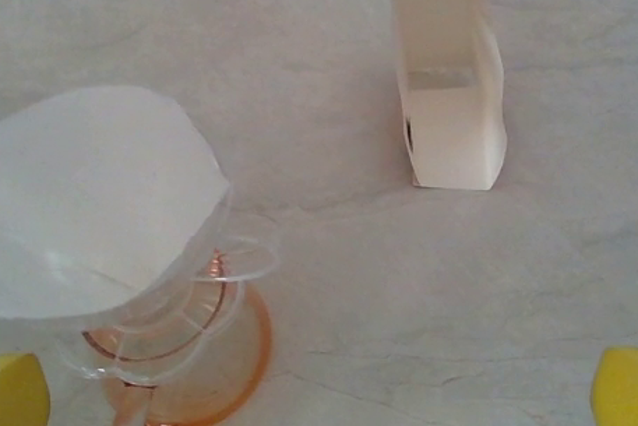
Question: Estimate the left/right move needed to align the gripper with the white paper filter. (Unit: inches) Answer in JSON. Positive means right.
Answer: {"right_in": -4}

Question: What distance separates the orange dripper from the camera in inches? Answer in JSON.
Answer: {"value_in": 10}

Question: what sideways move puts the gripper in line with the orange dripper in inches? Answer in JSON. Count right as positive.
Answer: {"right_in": -2}

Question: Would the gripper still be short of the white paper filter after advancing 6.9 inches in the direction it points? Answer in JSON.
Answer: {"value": false}

